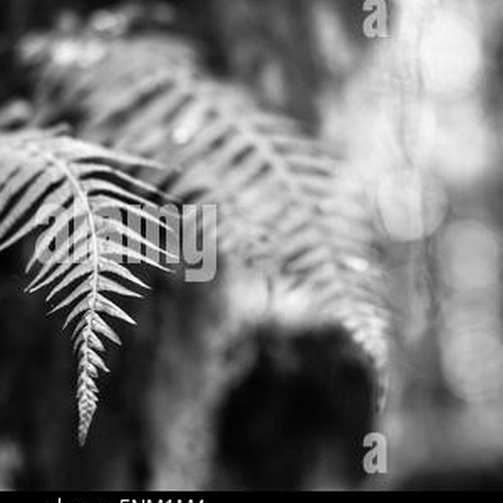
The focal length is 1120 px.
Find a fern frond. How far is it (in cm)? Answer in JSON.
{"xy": [223, 163], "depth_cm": 68.2}
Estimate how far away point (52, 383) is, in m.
0.816
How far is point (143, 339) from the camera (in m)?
0.803
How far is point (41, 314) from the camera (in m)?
0.818
